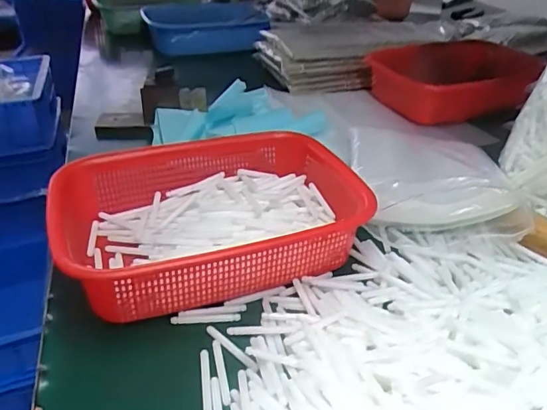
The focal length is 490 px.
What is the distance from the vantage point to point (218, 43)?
103.8 centimetres

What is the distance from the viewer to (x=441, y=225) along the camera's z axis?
510 mm

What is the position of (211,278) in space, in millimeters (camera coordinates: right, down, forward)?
(-51, 61, 400)

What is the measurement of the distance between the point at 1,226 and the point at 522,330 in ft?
3.178

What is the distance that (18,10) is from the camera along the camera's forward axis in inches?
69.31

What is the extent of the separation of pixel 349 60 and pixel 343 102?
0.238 feet

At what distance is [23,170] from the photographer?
94.0 centimetres

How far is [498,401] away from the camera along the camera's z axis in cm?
32.6

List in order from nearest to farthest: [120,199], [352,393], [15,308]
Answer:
1. [352,393]
2. [120,199]
3. [15,308]

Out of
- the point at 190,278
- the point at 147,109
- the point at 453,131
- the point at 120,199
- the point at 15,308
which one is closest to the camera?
the point at 190,278

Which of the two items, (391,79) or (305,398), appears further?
(391,79)

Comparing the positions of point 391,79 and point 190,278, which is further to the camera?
point 391,79

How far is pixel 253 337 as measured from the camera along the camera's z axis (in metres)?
0.394

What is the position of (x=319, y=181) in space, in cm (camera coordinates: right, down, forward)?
(5.1, -2.6, 54.2)

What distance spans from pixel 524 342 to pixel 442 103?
18.42 inches

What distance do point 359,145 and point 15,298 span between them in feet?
2.639

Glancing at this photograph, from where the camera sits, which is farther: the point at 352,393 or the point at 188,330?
the point at 188,330

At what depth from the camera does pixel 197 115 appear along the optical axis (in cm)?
68.9

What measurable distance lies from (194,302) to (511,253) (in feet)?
0.999

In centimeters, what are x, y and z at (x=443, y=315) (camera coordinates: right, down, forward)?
(13.6, 8.9, 39.1)

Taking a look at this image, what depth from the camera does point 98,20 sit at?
39.79 inches

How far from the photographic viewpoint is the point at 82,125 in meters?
0.709

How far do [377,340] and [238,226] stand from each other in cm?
17.3
